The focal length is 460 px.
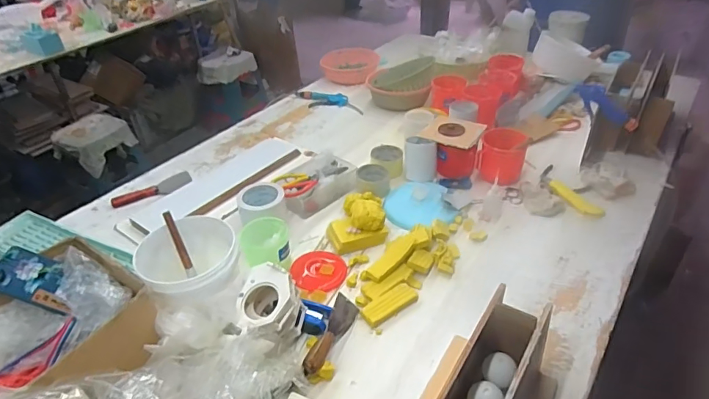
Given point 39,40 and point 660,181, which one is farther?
point 39,40

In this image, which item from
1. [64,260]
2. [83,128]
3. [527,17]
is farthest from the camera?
[83,128]

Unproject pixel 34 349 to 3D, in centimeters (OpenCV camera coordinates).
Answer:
(-49.1, 23.1, 71.2)

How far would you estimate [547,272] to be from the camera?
0.969 m

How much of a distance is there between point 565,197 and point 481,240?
10.17 inches

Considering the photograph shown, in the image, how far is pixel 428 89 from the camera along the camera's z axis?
5.035 ft

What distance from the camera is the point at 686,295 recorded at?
1.863 metres

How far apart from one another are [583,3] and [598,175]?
1.704 metres

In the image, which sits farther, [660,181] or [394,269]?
[660,181]

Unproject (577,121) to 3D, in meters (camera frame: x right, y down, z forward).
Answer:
(0.695, -0.243, 1.438)

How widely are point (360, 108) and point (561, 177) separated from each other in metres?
0.700

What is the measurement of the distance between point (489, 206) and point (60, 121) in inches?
94.78

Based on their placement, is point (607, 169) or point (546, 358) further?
point (607, 169)

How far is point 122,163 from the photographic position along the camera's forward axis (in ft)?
8.457

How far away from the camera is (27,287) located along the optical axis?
2.428 ft

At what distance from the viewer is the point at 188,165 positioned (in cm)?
134.7

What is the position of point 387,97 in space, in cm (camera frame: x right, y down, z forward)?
(11.2, -34.7, 158.1)

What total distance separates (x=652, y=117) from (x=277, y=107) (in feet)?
3.792

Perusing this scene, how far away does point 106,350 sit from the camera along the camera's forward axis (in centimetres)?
67.4

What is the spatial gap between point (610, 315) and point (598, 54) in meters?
1.150

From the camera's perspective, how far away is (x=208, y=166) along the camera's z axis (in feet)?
4.399

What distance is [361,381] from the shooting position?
78.3 cm

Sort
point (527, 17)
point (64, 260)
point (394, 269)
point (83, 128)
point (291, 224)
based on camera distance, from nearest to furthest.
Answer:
point (64, 260), point (394, 269), point (291, 224), point (527, 17), point (83, 128)
